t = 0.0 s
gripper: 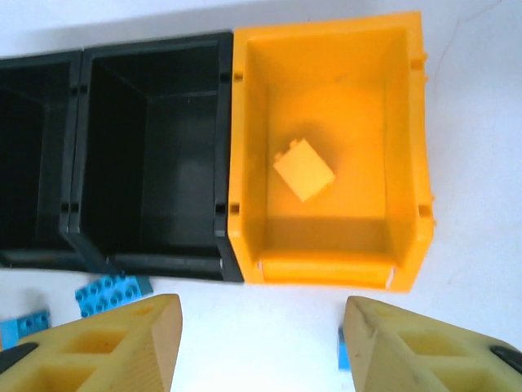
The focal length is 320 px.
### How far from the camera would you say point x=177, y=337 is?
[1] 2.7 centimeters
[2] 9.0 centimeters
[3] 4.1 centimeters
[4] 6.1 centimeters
2

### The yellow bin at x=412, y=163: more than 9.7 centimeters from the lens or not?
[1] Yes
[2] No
1

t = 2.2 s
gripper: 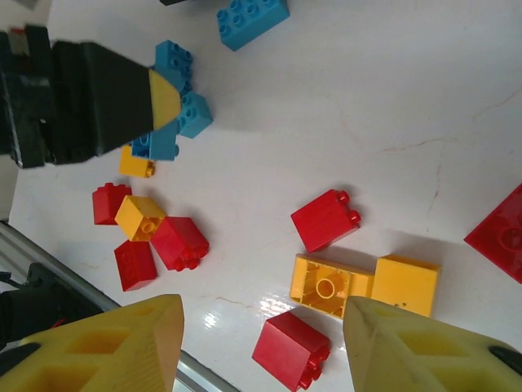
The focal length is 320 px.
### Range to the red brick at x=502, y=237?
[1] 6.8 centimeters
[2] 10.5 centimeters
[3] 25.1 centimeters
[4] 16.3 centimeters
4

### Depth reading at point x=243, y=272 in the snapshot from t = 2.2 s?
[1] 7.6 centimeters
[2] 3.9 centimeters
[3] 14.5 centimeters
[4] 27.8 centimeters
4

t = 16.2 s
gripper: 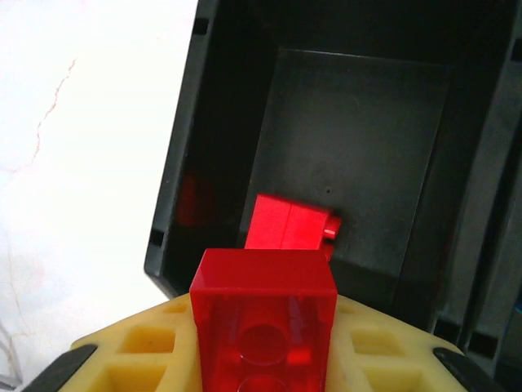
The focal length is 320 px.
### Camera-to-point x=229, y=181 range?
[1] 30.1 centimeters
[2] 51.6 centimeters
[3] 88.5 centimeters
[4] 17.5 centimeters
4

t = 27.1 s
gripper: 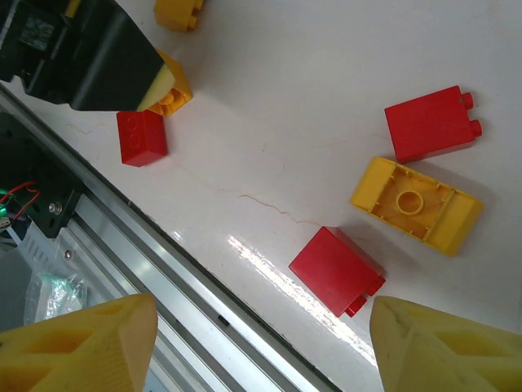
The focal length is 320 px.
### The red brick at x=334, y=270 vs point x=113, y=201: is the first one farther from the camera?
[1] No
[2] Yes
1

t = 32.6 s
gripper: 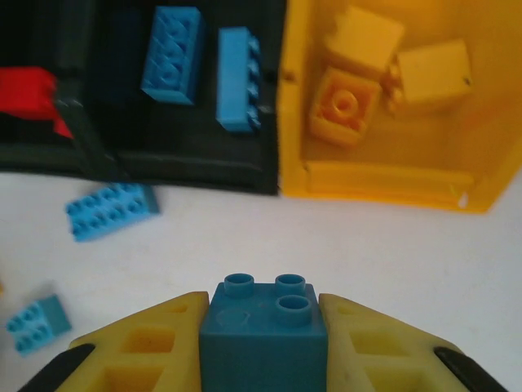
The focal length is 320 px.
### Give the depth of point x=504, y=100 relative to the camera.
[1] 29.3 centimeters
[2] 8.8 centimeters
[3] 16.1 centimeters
3

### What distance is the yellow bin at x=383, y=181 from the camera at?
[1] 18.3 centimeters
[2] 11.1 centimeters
1

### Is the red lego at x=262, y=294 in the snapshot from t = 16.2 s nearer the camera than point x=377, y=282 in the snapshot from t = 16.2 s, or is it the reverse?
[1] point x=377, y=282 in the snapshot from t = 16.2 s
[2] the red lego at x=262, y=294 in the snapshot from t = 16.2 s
2

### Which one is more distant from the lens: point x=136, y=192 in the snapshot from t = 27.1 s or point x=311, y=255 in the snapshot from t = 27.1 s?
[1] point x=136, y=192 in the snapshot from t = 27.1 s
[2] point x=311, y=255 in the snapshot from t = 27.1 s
1

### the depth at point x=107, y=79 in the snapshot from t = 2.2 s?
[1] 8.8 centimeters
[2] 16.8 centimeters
2

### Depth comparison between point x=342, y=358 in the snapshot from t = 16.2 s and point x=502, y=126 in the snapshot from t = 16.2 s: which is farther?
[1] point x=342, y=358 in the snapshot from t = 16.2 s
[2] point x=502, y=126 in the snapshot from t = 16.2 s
2

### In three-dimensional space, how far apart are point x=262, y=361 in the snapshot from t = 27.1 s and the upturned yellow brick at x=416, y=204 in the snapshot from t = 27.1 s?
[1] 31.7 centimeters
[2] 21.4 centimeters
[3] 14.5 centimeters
3

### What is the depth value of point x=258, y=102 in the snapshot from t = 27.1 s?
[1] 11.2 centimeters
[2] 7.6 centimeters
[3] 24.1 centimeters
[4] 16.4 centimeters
3

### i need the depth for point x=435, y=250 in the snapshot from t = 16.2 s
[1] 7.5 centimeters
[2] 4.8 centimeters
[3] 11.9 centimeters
3

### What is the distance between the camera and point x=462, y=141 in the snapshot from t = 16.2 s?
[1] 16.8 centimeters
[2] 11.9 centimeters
2

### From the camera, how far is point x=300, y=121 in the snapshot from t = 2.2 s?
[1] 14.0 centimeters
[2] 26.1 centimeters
2

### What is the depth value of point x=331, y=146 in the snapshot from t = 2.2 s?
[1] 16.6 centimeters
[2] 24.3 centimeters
2

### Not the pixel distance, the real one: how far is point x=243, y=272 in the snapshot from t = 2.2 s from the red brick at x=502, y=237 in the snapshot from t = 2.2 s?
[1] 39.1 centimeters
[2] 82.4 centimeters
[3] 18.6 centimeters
3

